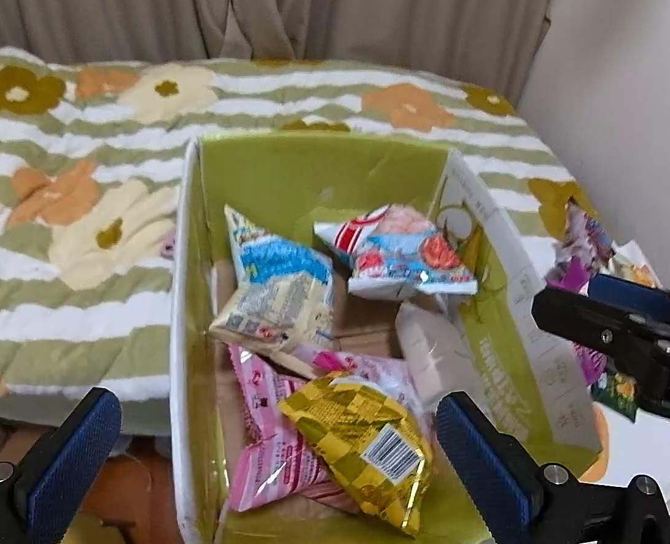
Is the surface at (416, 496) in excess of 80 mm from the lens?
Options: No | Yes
Yes
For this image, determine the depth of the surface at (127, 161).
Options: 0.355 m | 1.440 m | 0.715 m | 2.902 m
0.715 m
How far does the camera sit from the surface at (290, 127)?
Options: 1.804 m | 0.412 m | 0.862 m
0.862 m
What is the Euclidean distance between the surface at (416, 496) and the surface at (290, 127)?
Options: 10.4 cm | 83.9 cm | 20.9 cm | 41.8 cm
83.9 cm
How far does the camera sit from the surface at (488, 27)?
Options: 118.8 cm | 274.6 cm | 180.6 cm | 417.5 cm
118.8 cm
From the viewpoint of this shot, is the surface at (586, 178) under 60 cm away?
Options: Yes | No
No
